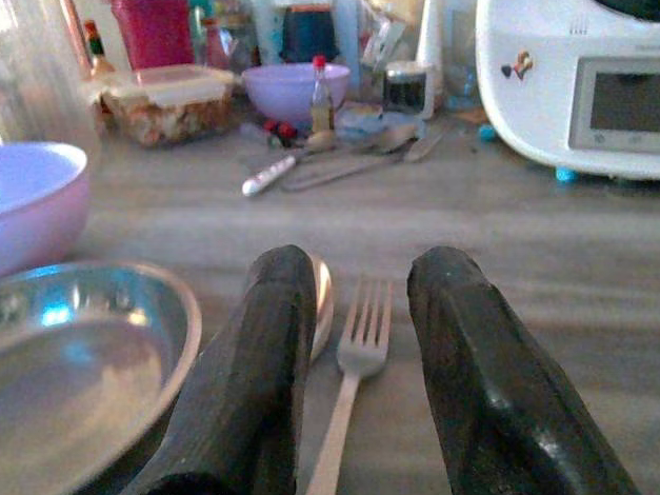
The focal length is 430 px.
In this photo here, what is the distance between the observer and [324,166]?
42.1cm

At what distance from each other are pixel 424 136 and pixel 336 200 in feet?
0.624

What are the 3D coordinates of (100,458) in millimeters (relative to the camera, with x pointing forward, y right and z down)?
(141, -76, 69)

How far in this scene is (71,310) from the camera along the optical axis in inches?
8.53

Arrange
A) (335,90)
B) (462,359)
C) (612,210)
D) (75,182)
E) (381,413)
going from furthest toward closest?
1. (335,90)
2. (612,210)
3. (75,182)
4. (381,413)
5. (462,359)

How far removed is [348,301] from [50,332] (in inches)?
5.92

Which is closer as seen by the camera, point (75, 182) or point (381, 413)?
point (381, 413)

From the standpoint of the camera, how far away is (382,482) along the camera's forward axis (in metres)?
0.145

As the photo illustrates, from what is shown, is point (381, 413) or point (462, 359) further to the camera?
point (381, 413)

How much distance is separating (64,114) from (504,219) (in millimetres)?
404

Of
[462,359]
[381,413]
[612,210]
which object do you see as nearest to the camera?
[462,359]

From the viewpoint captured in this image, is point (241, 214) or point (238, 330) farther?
point (241, 214)

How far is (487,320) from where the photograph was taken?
6.8 centimetres

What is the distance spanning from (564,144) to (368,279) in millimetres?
222

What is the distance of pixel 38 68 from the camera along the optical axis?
38.9cm

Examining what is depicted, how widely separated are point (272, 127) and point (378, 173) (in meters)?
0.175

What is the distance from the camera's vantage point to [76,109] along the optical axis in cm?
41.9

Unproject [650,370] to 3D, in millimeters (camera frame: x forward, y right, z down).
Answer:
(182, 136, 52)

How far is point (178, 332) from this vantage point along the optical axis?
0.642 ft

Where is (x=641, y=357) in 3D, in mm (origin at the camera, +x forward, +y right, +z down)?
(189, 137, 48)

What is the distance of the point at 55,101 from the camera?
39.8cm

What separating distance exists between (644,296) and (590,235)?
0.069 m

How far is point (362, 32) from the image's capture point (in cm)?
59.5
